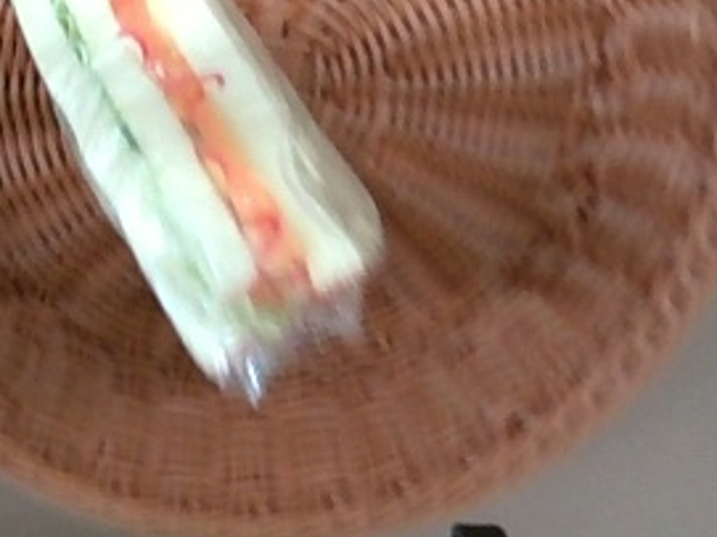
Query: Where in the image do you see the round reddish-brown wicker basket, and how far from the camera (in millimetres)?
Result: [580, 11], 335 mm
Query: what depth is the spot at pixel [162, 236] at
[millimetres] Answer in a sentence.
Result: The camera is 245 mm from the spot at pixel [162, 236].
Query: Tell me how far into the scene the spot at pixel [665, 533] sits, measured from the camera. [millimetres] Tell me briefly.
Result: Roughly 423 mm.
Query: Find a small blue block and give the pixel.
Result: I don't see a small blue block.
